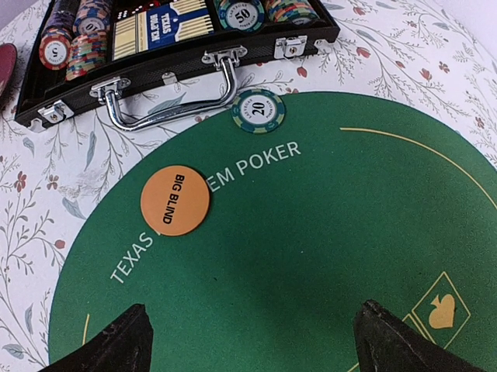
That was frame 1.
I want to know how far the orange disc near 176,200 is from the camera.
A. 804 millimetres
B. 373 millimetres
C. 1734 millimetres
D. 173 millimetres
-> D
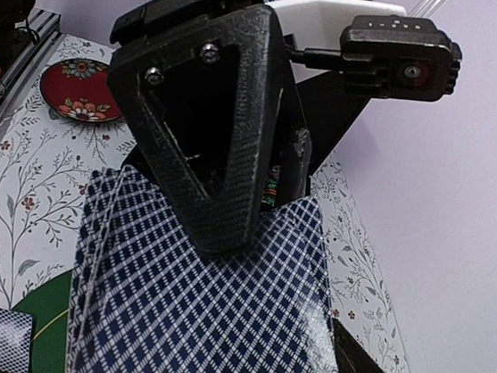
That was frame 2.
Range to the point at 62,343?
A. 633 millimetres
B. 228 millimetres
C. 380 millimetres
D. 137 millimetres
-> B
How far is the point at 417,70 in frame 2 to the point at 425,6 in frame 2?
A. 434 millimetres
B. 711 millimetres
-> B
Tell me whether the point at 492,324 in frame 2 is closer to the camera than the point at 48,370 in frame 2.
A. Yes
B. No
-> B
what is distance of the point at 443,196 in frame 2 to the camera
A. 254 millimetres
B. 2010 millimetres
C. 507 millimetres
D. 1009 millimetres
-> C
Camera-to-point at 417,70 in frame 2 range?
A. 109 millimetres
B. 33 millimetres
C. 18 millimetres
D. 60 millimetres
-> A
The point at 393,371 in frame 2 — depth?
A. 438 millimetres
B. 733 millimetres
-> A
